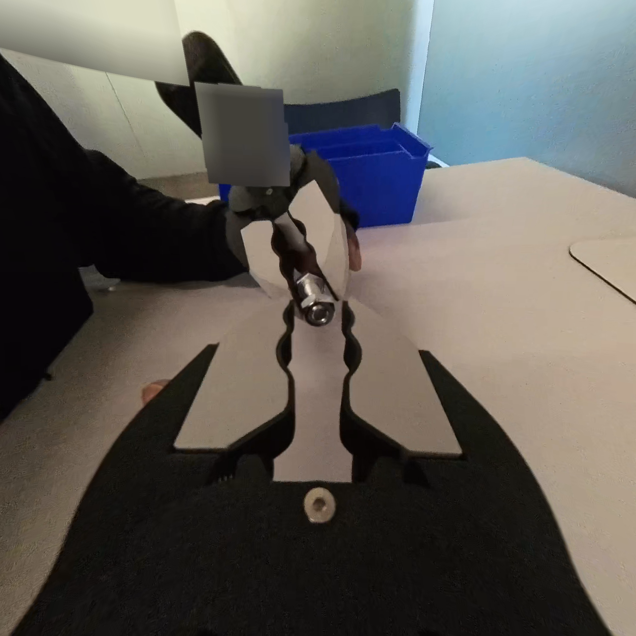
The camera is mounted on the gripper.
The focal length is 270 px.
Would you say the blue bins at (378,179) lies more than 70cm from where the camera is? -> no
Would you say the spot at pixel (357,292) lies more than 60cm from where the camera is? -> no
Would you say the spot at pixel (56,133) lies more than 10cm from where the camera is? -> yes
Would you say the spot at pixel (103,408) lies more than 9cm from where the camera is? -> yes
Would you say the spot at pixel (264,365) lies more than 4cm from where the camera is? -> yes
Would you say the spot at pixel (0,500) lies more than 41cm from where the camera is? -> no
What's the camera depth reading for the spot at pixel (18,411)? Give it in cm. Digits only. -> 22.6
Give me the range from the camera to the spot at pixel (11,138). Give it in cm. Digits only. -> 22.5
